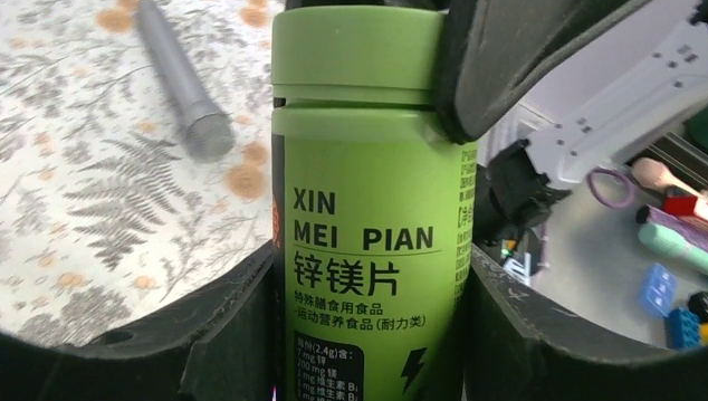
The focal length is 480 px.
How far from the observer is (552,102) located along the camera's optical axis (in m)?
0.83

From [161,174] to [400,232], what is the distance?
18.27 inches

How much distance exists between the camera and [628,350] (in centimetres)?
6.5

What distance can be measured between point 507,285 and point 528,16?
58mm

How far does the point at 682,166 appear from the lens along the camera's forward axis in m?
0.83

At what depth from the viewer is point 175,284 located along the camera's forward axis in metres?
0.46

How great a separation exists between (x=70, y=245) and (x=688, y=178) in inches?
37.72

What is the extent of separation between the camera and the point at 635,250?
745 mm

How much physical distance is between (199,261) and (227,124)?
15.0cm

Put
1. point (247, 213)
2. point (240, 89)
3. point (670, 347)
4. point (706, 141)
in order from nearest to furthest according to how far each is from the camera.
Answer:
point (247, 213), point (240, 89), point (670, 347), point (706, 141)

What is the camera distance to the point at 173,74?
0.55 metres

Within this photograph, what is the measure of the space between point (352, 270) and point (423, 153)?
1.12 inches

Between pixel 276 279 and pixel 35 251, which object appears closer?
pixel 276 279

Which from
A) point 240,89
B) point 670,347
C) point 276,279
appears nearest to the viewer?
point 276,279

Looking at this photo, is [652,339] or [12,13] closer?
[12,13]

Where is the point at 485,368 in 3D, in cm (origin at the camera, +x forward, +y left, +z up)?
(10.4, -2.9, -3.6)

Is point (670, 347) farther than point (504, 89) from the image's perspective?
Yes

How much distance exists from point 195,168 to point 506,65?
1.569ft

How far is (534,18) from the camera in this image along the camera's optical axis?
0.10m

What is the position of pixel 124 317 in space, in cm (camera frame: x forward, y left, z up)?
(42.8, 20.0, -10.2)

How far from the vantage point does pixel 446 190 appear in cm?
10.2

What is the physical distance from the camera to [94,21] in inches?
22.87

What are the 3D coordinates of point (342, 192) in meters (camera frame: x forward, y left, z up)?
(0.099, 0.002, 0.002)
